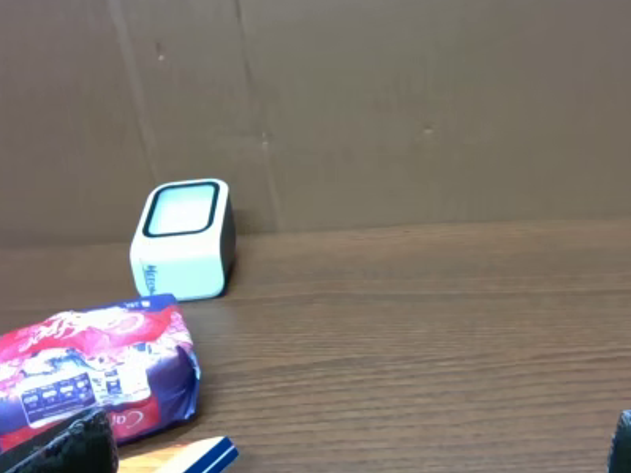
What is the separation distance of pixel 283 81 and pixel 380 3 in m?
0.133

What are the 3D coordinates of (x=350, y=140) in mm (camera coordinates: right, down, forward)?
(42, -112, 602)

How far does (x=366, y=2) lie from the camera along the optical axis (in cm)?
53.9

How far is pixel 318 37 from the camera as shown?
1.843 feet

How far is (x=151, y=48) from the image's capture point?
59.6cm

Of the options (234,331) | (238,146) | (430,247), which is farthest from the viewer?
(238,146)

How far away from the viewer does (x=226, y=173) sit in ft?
2.114

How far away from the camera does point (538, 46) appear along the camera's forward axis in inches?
20.75

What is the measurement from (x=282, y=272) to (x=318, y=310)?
9.6cm

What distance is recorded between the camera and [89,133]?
0.652 meters

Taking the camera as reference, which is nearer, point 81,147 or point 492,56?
point 492,56

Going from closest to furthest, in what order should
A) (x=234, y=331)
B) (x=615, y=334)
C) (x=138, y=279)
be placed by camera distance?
1. (x=615, y=334)
2. (x=234, y=331)
3. (x=138, y=279)

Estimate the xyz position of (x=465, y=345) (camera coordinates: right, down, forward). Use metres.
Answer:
(0.120, 0.087, 0.398)

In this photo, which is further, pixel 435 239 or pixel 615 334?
pixel 435 239

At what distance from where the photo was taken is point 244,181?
25.37 inches

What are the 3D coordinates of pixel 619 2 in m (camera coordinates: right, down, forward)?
(0.308, -0.238, 0.497)

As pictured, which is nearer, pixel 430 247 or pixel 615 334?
pixel 615 334

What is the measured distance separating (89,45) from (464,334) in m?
0.518

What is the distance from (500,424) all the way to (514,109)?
369mm

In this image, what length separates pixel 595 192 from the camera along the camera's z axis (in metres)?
0.578

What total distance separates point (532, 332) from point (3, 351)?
0.382 meters

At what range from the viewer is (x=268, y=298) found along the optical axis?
512 millimetres

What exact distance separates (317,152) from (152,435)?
368 mm
